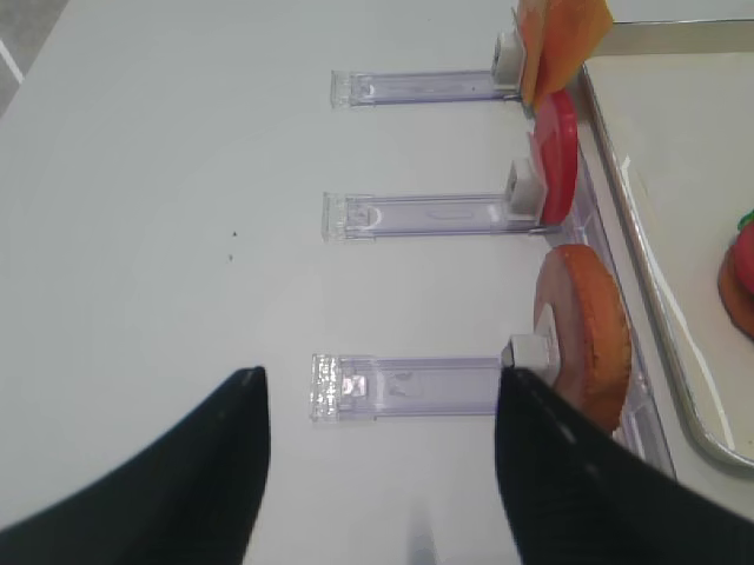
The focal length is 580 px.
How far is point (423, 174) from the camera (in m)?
0.42
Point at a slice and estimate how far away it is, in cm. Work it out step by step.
Pixel: (574, 283)
Edge pixels: (559, 246), (612, 430)
Apparent size = sqrt((612 - 559)**2 + (430 - 246)**2) = 191 px
Physical size ~ 8.6 cm
Distance = focal length * physical size / apparent size = 580 * 8.6 / 191 = 26.1 cm
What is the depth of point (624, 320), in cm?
24.6
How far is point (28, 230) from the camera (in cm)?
41.1
